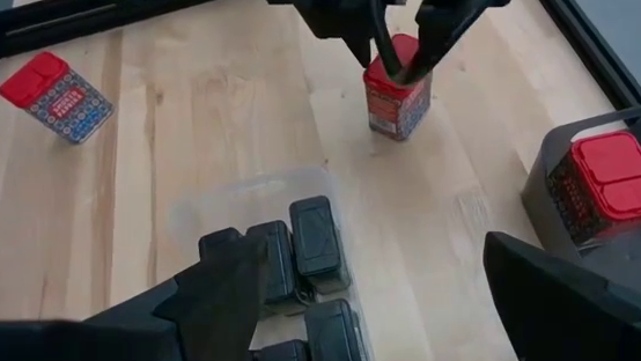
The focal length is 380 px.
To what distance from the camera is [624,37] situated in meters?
1.354

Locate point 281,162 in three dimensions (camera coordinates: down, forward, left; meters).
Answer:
(-0.019, 0.405, 0.041)

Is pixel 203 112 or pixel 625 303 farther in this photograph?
pixel 203 112

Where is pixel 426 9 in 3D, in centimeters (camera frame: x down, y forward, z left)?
(-11.7, 25.1, -7.3)

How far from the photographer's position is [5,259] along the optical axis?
1.358 feet

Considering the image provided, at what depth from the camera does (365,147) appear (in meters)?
0.394

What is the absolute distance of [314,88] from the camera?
1.442 ft

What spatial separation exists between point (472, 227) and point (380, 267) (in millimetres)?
94

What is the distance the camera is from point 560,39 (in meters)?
0.408

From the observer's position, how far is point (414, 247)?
0.340 m

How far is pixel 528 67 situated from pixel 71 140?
532 millimetres

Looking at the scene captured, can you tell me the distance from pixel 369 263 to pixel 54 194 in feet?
1.193

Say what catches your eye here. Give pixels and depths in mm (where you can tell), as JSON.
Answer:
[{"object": "red tin", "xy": [397, 90]}, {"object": "clear bin", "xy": [196, 207]}, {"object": "dark bin", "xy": [549, 155], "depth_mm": 281}]

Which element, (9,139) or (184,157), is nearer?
(184,157)

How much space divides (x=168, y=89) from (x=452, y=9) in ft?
1.207

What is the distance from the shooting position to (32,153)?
473 millimetres

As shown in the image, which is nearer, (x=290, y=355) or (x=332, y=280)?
(x=290, y=355)

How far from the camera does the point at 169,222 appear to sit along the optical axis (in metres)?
0.398
